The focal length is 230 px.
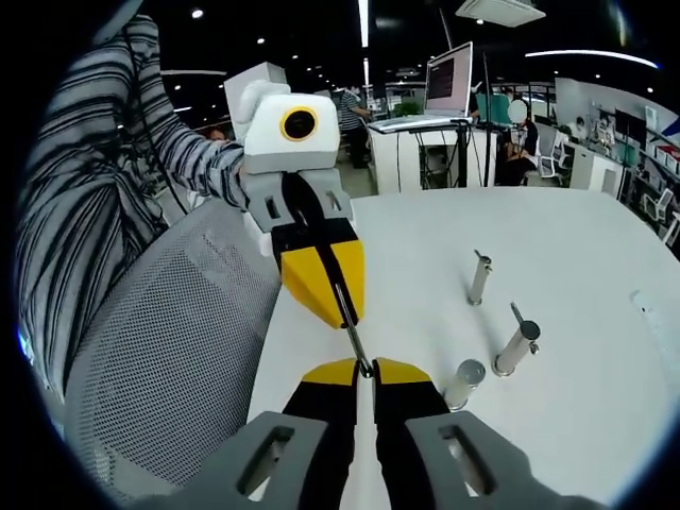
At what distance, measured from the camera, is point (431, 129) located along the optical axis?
1.688 feet

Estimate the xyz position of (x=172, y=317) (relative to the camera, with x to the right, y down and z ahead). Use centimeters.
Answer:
(-19.5, 6.2, 17.8)

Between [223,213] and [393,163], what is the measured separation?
1.887 meters

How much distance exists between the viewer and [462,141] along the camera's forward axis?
2.124ft

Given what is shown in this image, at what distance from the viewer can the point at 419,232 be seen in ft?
1.216

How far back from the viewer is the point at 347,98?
280.9 cm

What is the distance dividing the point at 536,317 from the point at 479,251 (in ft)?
0.455

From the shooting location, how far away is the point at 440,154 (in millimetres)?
2284

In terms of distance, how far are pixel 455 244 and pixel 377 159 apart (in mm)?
1814

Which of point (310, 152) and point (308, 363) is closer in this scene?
point (310, 152)

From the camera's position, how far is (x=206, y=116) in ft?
10.023

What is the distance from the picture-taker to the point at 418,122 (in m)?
0.463

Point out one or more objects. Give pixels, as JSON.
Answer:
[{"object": "grey mesh chair", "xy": [175, 352]}, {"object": "thin cotter pin", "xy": [353, 333]}]

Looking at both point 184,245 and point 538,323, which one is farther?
point 184,245

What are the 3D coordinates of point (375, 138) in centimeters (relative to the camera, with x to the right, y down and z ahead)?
(19.2, -107.0, 178.4)

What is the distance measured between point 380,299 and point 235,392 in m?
0.208

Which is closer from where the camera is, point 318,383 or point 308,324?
point 318,383

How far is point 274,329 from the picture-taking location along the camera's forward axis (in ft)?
0.822
